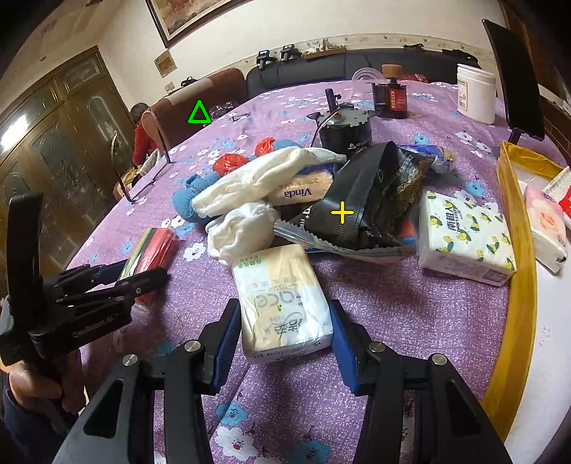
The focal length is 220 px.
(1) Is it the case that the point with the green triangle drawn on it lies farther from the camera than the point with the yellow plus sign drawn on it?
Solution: Yep
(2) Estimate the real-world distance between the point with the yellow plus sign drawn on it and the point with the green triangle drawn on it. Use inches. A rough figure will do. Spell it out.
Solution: Sixty-five inches
